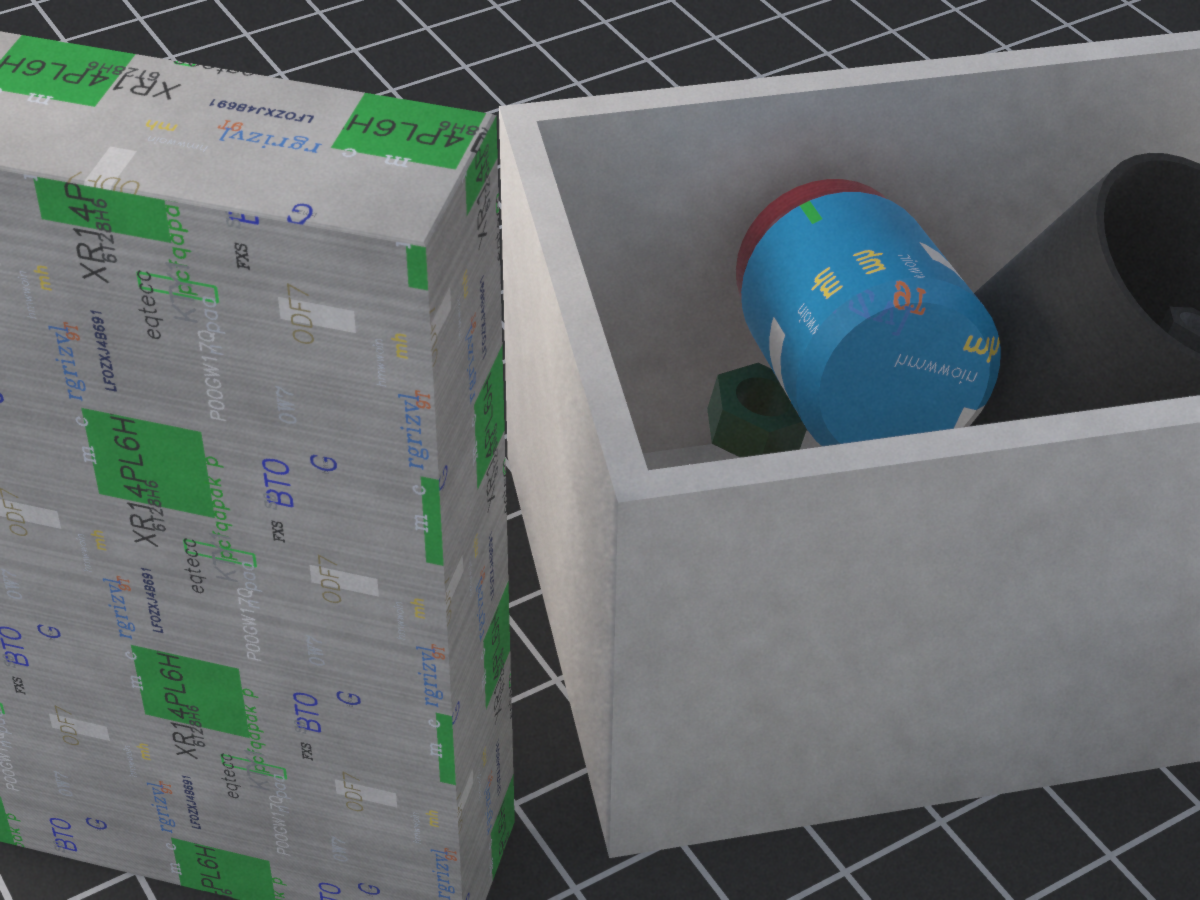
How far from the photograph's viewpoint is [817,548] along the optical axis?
0.643 meters

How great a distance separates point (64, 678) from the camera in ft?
2.152

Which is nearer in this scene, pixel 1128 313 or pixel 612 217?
pixel 1128 313

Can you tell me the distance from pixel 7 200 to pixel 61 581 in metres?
0.139

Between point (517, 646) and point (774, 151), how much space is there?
0.670ft

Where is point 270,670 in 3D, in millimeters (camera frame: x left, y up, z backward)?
(96, -64, -625)

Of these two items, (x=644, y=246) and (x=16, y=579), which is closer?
(x=16, y=579)

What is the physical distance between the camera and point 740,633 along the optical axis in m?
0.663

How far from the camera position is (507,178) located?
0.757 meters

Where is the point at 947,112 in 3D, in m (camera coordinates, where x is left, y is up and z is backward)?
(-0.126, 0.123, -0.782)

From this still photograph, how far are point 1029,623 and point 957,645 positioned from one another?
0.079 feet

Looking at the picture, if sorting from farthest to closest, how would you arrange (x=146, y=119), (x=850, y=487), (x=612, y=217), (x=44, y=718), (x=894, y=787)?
1. (x=612, y=217)
2. (x=894, y=787)
3. (x=44, y=718)
4. (x=850, y=487)
5. (x=146, y=119)

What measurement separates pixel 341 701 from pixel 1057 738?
0.257m

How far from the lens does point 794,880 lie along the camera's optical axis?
724 mm

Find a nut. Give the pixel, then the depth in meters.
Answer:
[753,413], 0.758 meters

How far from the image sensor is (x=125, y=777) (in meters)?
0.684

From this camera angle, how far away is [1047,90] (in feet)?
2.575

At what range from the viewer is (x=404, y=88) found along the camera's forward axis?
1.061 meters
